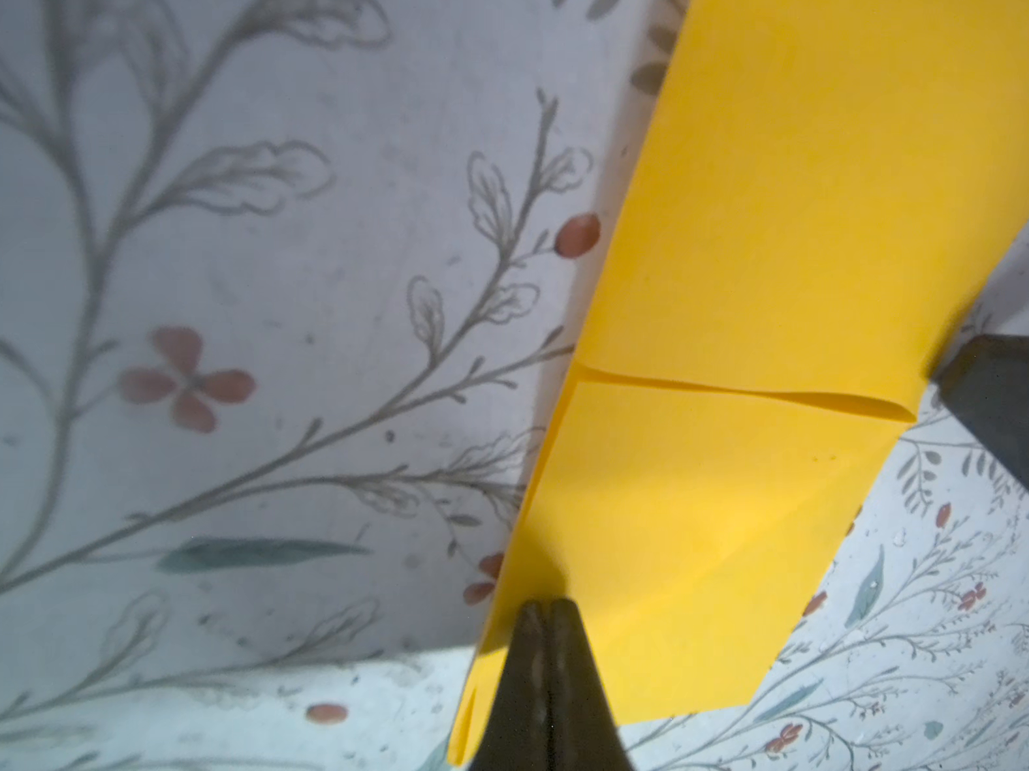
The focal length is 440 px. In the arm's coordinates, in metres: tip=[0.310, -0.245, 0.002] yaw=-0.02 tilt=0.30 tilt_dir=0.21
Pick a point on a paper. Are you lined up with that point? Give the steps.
Paper: at (912, 109)
Where the gripper would land: (543, 616)
Gap right in the image ~ 0.067 m
Gap up in the image ~ 0.094 m
Image right, in the arm's axes = (cos(yaw), sin(yaw)) = (cos(-0.02), sin(-0.02)) = (1.000, -0.020)
Image up, in the arm's axes = (-sin(yaw), cos(yaw)) = (0.020, 1.000)
Move = gap right * image right + gap up * image up = 0.067 * (1.000, -0.020) + 0.094 * (0.020, 1.000) = (0.069, 0.093) m
Goal = tip + move = (0.310, -0.245) + (0.069, 0.093) = (0.379, -0.152) m
Distance to move = sqrt(0.069**2 + 0.093**2) = 0.116 m
Lined up (within 0.02 m)? 0.116 >= 0.02, so no
